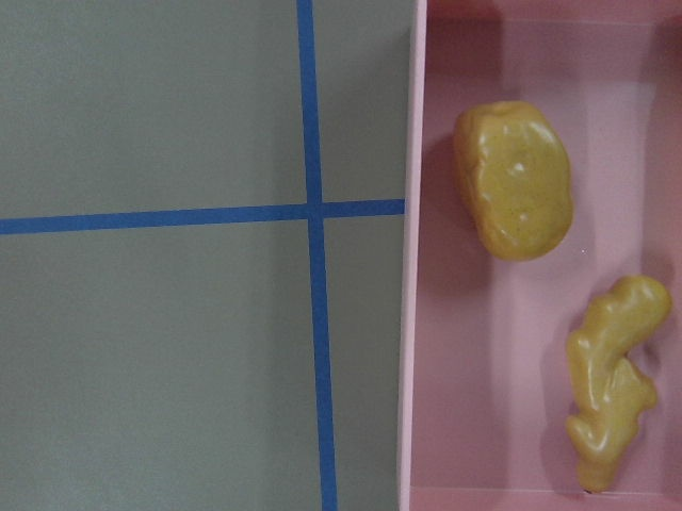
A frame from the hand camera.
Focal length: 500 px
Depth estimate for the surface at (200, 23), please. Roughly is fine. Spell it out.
thirty-two centimetres
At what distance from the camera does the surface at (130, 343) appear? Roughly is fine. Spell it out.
thirty-two centimetres
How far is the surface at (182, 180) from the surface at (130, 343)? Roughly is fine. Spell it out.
eleven centimetres
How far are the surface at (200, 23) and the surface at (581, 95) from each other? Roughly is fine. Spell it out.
twenty-four centimetres
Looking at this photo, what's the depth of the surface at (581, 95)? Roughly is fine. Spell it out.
thirty-one centimetres
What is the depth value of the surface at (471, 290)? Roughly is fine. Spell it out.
thirty-one centimetres
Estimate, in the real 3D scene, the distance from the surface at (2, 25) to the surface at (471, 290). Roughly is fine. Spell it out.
thirty-five centimetres
